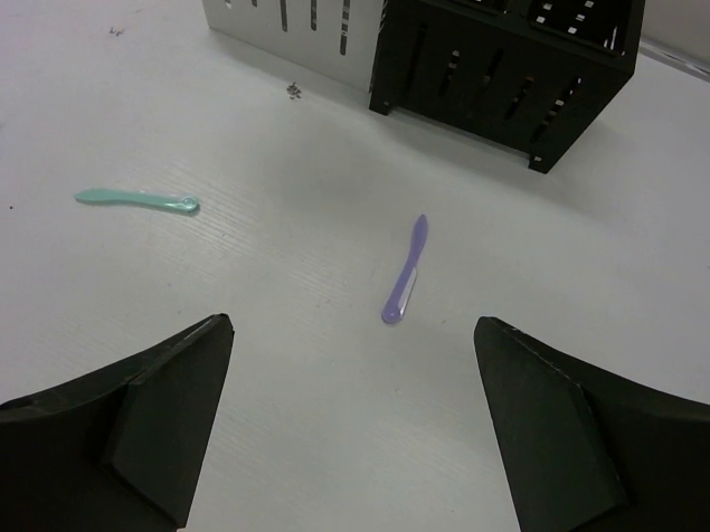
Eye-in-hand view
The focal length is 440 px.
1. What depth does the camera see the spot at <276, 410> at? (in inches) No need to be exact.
13 inches.
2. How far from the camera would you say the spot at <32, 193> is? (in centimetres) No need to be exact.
37 centimetres.
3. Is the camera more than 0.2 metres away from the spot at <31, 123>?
Yes.
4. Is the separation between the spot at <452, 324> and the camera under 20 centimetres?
No.
